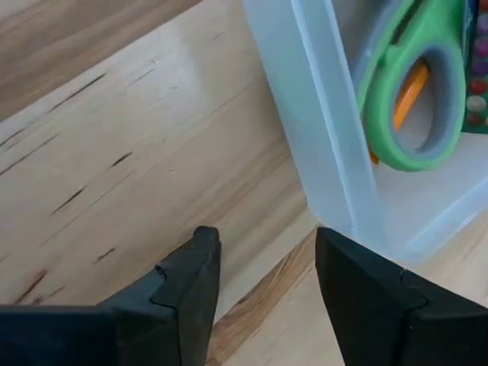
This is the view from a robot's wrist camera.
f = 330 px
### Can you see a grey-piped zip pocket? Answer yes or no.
no

